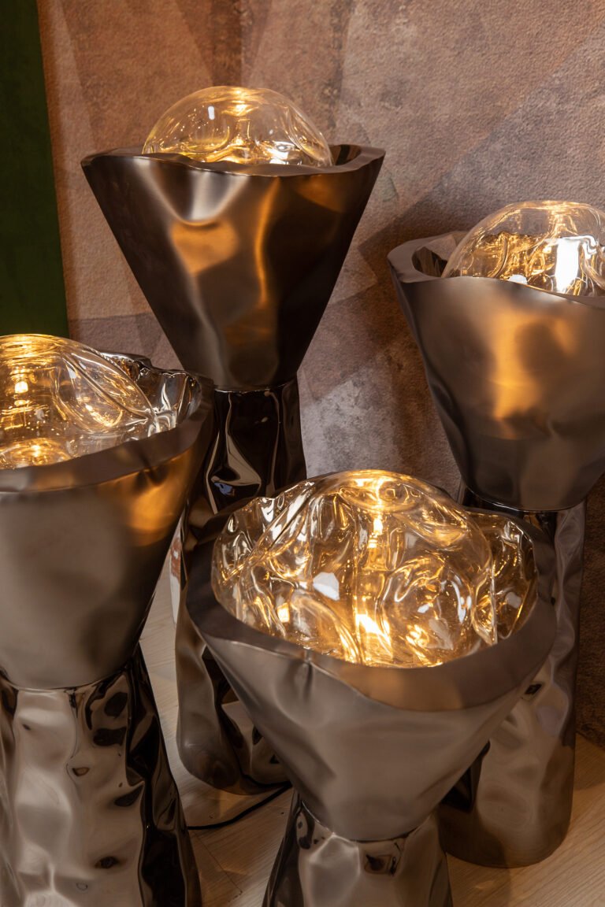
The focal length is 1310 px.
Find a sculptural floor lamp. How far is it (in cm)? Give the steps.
Pixel: (251, 350)
Endpoints: (224, 818), (240, 89)
Apparent size = √((240 − 224)² + (818 − 89)²) = 729 px
True size ≈ 70.6 cm
Depth = focal length × true size / apparent size = 1310 × 70.6 / 729 = 126.9 cm
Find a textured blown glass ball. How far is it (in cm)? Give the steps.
Pixel: (373, 568)
Endpoints: (215, 555), (533, 583)
Apparent size = √((533 − 215)² + (583 − 555)²) = 319 px
True size ≈ 25.8 cm
Depth = focal length × true size / apparent size = 1310 × 25.8 / 319 = 105.9 cm
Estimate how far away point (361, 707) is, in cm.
92.6
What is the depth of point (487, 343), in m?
1.118
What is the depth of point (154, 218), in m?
1.215
